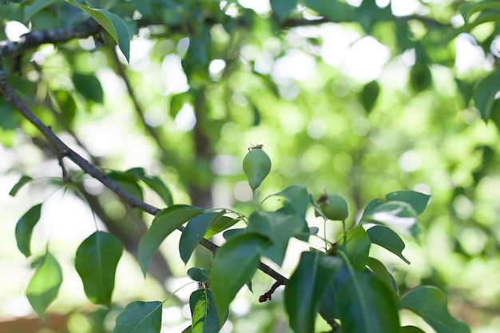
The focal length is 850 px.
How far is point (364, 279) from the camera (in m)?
0.576
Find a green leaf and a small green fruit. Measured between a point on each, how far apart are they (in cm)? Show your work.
Green leaf: at (235, 267), depth ~ 57.4 cm
Small green fruit: at (256, 165), depth ~ 65.4 cm
Difference in the image plane ~ 7.0 cm
Depth difference = 65.4 - 57.4 = 8.0 cm
Straight-line distance = sqrt(difference in the image plane**2 + depth difference**2) = sqrt(7.0**2 + 8.0**2) = 10.6 cm
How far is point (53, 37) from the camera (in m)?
0.930
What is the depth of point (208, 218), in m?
0.648
